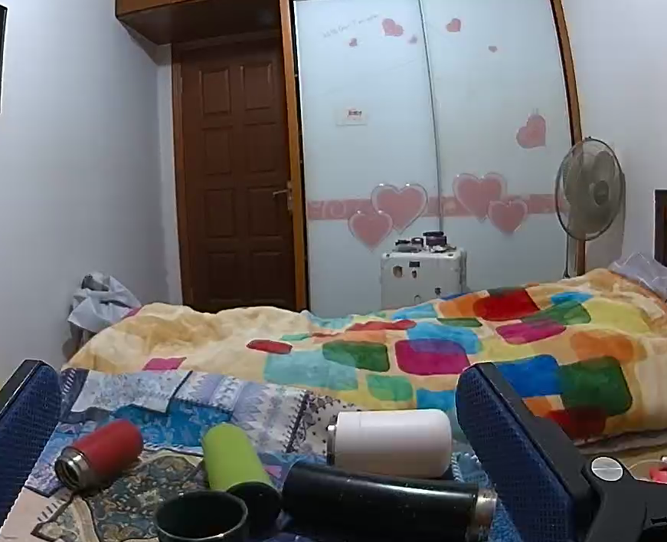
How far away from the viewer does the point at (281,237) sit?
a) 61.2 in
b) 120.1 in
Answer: b
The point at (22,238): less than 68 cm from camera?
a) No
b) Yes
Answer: a
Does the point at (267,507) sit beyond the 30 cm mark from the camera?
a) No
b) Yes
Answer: b
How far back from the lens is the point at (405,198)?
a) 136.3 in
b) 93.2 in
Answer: b
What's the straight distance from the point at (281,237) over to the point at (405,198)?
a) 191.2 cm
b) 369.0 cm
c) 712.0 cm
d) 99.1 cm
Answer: d
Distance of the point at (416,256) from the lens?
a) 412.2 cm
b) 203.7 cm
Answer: b
